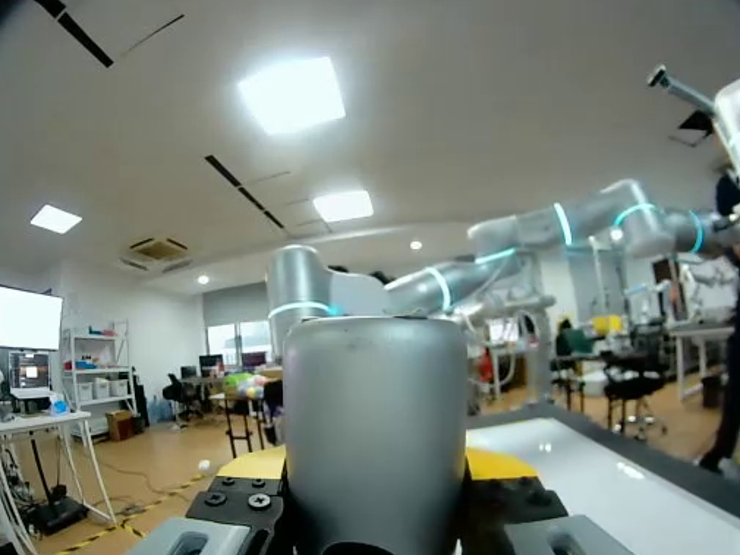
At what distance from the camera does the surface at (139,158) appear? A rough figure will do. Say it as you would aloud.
six feet

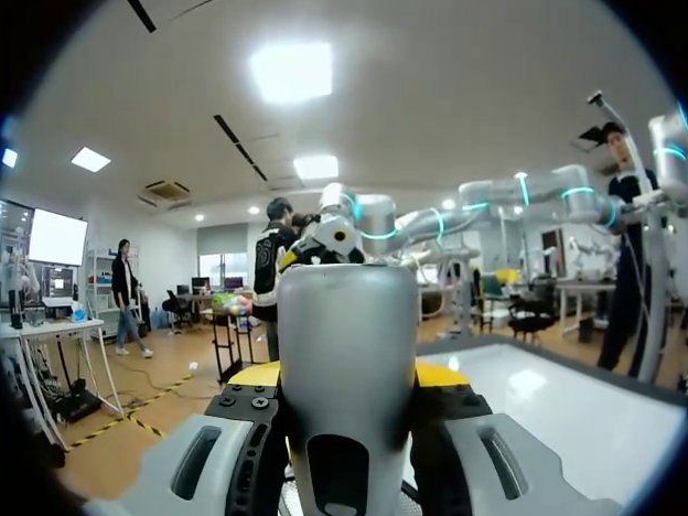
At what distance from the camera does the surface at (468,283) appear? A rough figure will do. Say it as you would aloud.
seven feet

